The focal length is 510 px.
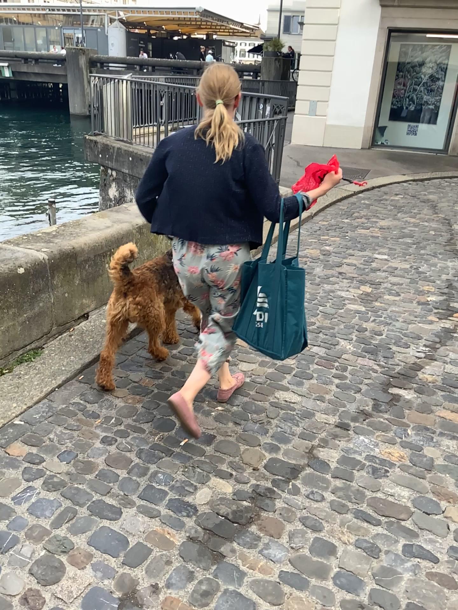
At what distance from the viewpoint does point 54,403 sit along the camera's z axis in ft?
8.29

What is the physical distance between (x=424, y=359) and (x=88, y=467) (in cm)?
192

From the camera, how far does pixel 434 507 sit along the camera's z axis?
75.2 inches

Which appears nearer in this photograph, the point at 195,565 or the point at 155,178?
the point at 195,565

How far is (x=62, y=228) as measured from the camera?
3139mm

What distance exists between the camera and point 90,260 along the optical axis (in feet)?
10.6

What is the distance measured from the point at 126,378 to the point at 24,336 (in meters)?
0.64

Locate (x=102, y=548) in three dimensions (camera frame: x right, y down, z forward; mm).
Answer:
(-430, 856, 1739)

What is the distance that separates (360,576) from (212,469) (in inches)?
27.4

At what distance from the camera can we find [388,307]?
3.59m

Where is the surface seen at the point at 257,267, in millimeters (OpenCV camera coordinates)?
(117, -125, 2012)

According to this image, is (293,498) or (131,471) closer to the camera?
(293,498)

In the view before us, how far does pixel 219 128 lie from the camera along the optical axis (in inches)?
74.0

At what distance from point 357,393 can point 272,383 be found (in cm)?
44

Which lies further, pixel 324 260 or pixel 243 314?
pixel 324 260

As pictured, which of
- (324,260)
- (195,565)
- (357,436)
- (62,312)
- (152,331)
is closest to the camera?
(195,565)

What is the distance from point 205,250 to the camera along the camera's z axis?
2029 mm

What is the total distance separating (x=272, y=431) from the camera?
2326mm

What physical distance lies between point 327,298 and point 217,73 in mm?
2208

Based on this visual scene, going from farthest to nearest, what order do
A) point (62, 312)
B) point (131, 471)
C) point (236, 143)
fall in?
point (62, 312) > point (131, 471) > point (236, 143)

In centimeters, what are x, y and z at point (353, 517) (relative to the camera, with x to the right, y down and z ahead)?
(46, 80, 187)

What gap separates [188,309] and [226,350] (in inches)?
18.7

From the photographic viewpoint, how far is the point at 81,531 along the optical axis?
180 cm
